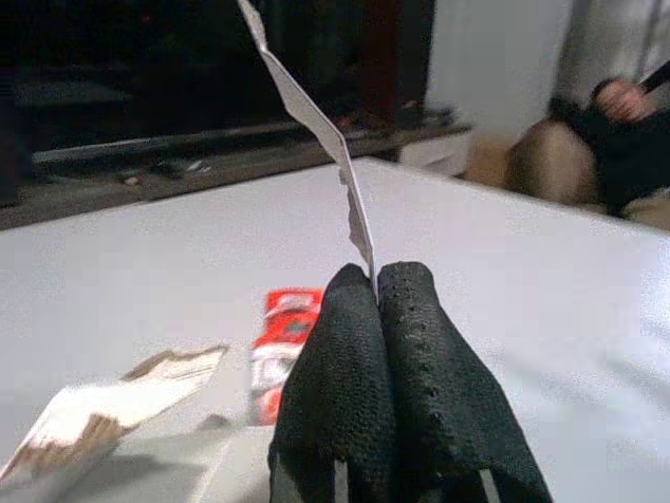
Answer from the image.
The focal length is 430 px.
<question>How much greater is the camera distance to the surface at column 60, row 190 than to the surface at column 564, row 364 (millimeters)? Roughly is fine.</question>
<answer>655 mm</answer>
<question>How much greater is the camera distance to the surface at column 39, row 180 than to the surface at column 639, row 358 (millimeters)? Roughly is fine.</question>
<answer>693 mm</answer>
<question>How much greater is the camera distance to the surface at column 6, row 308 than to the surface at column 426, row 303 (millimeters)? Roughly is fine.</question>
<answer>307 mm</answer>
<question>How far does the surface at column 60, row 190 sit from the surface at column 121, row 452 (millimeters)? Roughly is fine.</question>
<answer>911 mm</answer>
<question>What's the camera depth reading for the surface at column 121, row 452 (millimeters)? Roughly is fine.</question>
<answer>243 mm</answer>
<question>Let me check the distance from the surface at column 426, row 303 to the surface at column 6, row 308. Measure in millimeters. Roughly is fine.</question>
<answer>437 mm</answer>
